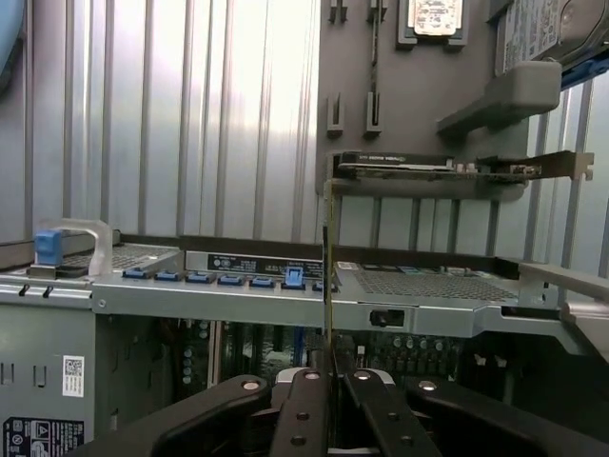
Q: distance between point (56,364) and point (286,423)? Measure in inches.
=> 8.3 in
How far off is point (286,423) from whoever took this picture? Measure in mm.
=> 81 mm
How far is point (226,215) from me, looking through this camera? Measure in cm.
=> 37.7 cm
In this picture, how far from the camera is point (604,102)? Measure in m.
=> 0.368 m
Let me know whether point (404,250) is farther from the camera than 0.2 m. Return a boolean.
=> True
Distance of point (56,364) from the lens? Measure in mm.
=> 226 mm
